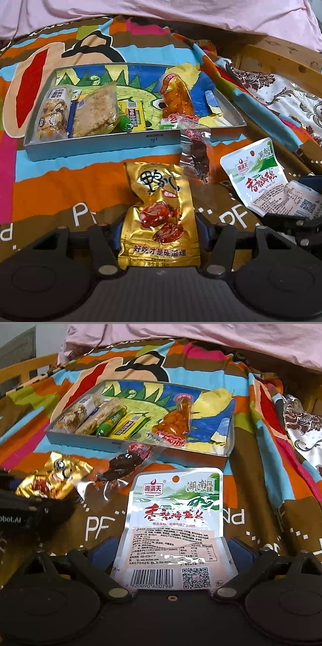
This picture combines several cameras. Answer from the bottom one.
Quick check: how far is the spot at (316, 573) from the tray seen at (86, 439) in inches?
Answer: 12.9 in
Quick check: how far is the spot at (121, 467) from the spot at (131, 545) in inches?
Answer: 4.4 in
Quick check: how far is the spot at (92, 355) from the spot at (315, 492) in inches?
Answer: 31.7 in
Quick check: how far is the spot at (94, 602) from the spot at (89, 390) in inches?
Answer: 19.5 in
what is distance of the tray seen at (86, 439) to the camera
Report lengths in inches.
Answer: 11.4 in
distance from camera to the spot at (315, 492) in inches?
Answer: 6.3 in
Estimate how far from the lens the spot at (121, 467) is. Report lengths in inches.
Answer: 8.9 in
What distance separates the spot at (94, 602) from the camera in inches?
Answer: 1.8 in
